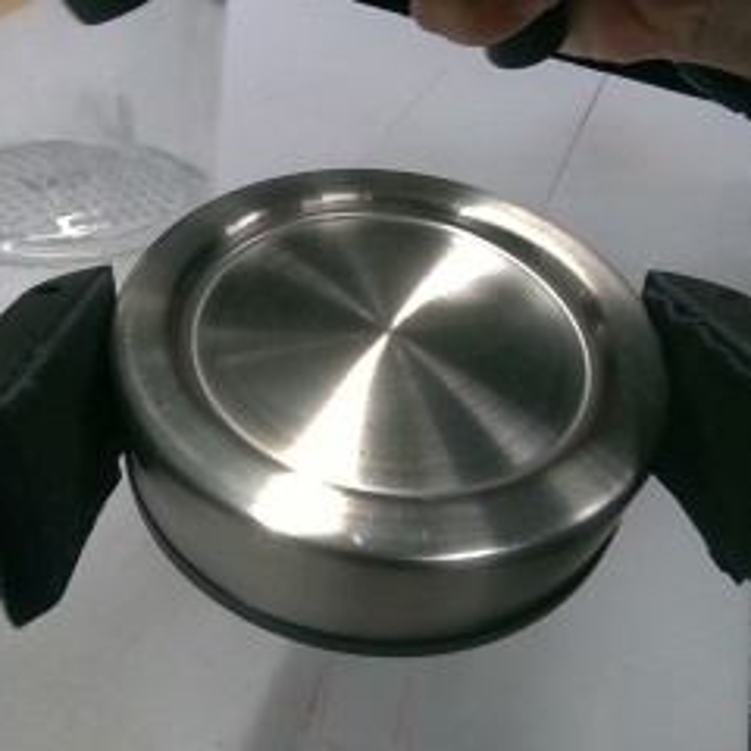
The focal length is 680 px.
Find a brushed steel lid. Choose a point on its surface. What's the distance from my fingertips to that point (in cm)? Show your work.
Where the fingertips would meet: at (365, 346), depth ≈ 10.8 cm
Brushed steel lid: at (386, 364), depth ≈ 9.4 cm
Ahead = object depth - fingertip depth = 9.4 - 10.8 = -1.4 cm
Right of the fingertips ≈ 0.2 cm
Down from the fingertips ≈ 0.3 cm
Distance = √(ahead² + right² + down²) = √((-1.4)² + 0.2² + 0.3²) = 1.4 cm
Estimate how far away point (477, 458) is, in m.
0.09
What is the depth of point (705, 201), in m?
0.36
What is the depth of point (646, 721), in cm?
18.2
